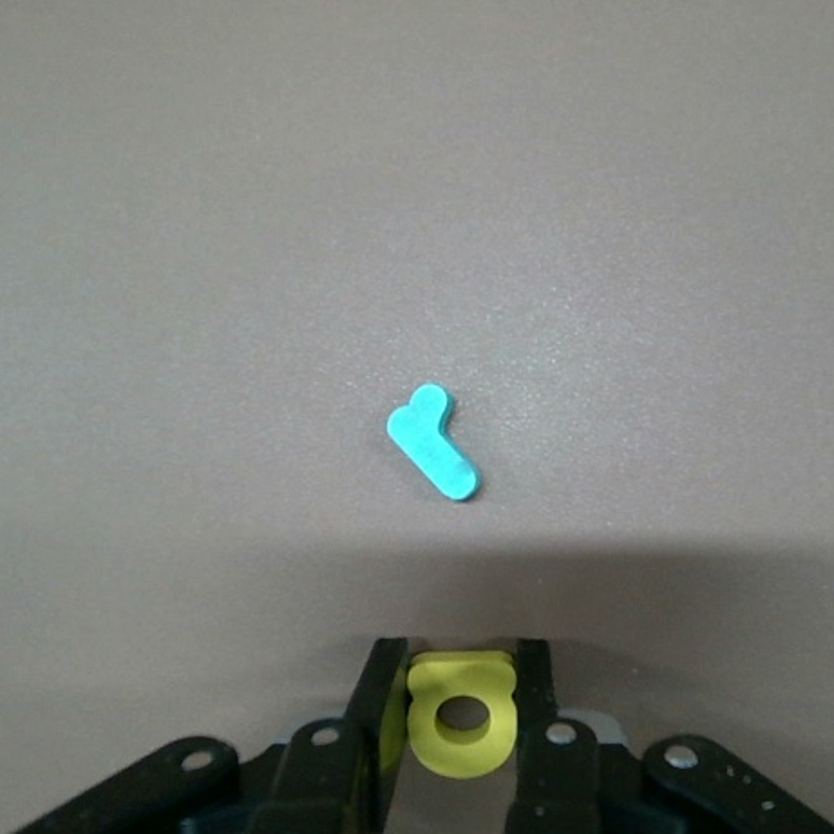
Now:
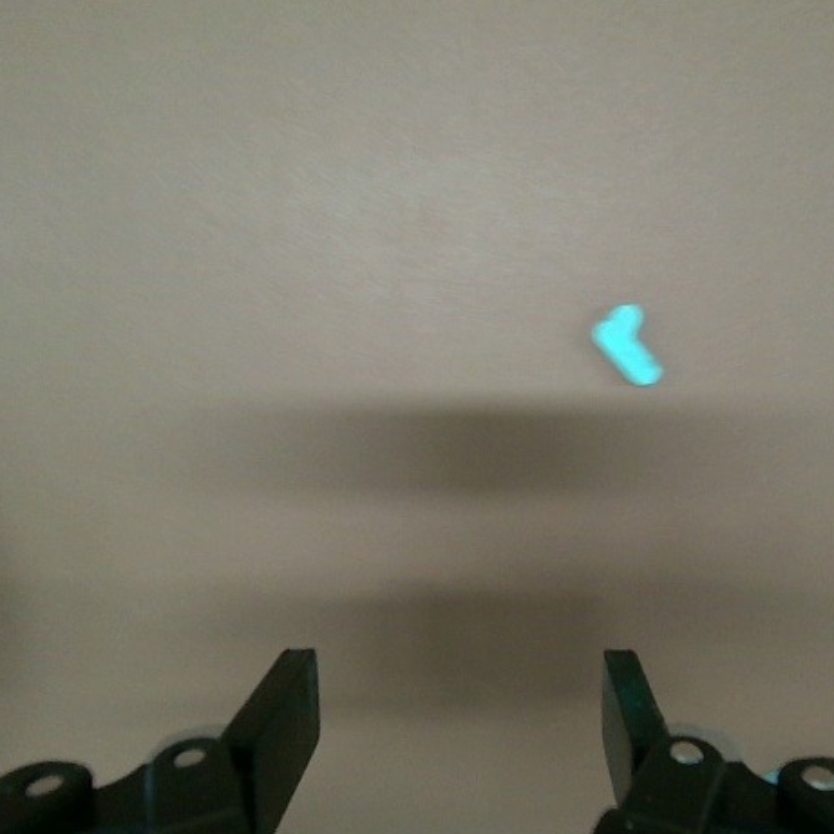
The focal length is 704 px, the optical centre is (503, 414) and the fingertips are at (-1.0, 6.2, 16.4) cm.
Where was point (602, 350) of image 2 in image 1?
[403, 448]
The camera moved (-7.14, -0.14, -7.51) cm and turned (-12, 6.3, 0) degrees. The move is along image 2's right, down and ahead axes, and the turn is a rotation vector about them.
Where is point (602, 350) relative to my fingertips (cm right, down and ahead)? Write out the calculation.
Same point in image 1: (403, 448)
Lens distortion: small
With the camera's turn undone = (403, 448) rotated by (12, -6.3, 0) degrees = (320, 298)
Parallax in x = 320 - 602 = -282 px
Pixels from centre = 320 - 503 = -183 px
Depth = (focal length * move right - pixels from centre * move ahead) / parallax = (704 * (-7.14) - (-183) * (-7.51)) / (-282) = (-5026.56 - 1374.33) / (-282) = -6400.89 / (-282) = 22.7 cm
Right of the camera = (x - centre x) * depth / focal length = (602 - 503) * 22.7 / 704 = 3.2 cm
Down from the camera = (y - centre y) * depth / focal length = (350 - 414) * 22.7 / 704 = -2.1 cm
From the fingertips = (right, down, depth) - fingertips = (3.2, -2.1, 22.7) - (-1.0, 6.2, 16.4) = (4.2, -8.3, 6.3) cm
Between the fingers? no
